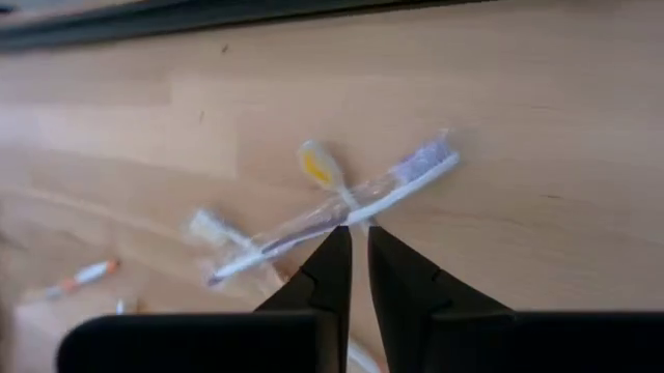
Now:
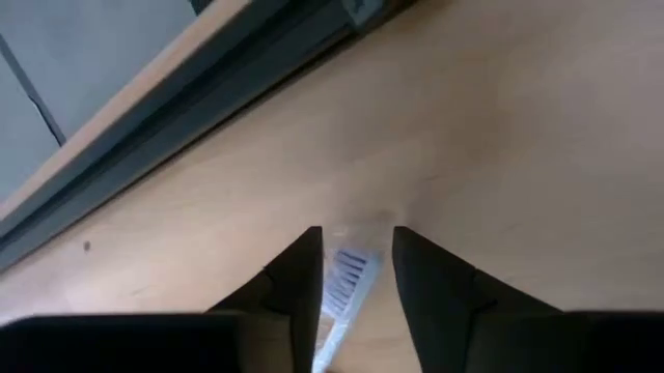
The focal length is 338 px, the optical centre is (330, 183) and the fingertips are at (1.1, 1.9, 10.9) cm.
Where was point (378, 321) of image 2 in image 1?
[444, 198]
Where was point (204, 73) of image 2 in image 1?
out of view
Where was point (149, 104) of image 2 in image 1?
out of view
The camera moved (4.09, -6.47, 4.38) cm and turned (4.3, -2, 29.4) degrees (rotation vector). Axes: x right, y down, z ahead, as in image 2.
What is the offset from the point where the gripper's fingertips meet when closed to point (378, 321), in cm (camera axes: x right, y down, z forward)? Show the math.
Match in image 1: (444, 198)
Lens distortion: small
Corrected for the turn = (444, 198) rotated by (-4.3, 2, -29.4) degrees = (456, 161)
Shift in y = 161 - 321 = -160 px
Pixels from centre = 161 - 183 = -22 px
Depth = (focal length * move down - pixels from centre * move ahead) / shift = (338 * (-6.47) - (-22) * 4.38) / (-160) = (-2186.86 - (-96.36)) / (-160) = -2090.5 / (-160) = 13.1 cm
Right of the camera = (x - centre x) * depth / focal length = (378 - 330) * 13.1 / 338 = 1.9 cm
Down from the camera = (y - centre y) * depth / focal length = (321 - 183) * 13.1 / 338 = 5.3 cm
Offset = (right, down, depth) - fingertips = (1.9, 5.3, 13.1) - (1.1, 1.9, 10.9) = (0.8, 3.4, 2.2) cm
Is that point where the fingertips would close? no
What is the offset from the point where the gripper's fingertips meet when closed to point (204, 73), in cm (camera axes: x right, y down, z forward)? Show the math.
Match in image 1: out of view, so can't triangulate
Depth by eye ≈ 11.2 cm
Right of the camera = (x - centre x) * depth / focal length = (204 - 330) * 11.2 / 338 = -4.2 cm
Down from the camera = (y - centre y) * depth / focal length = (73 - 183) * 11.2 / 338 = -3.6 cm
Offset = (right, down, depth) - fingertips = (-4.2, -3.6, 11.2) - (1.1, 1.9, 10.9) = (-5.3, -5.5, 0.3) cm
Is that point where the fingertips would close? no
